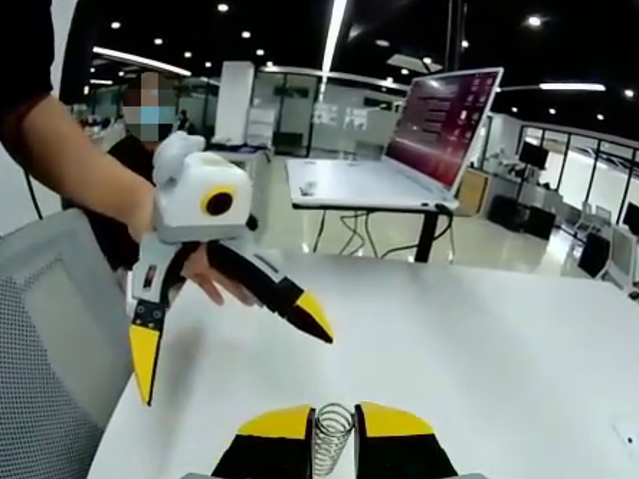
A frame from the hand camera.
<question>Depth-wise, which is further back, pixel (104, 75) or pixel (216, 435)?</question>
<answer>pixel (104, 75)</answer>
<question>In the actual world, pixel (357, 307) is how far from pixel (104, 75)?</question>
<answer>659cm</answer>
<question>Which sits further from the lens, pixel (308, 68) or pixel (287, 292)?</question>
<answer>pixel (308, 68)</answer>
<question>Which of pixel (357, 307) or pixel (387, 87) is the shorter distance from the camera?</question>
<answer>pixel (357, 307)</answer>
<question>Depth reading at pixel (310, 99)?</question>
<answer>549cm</answer>
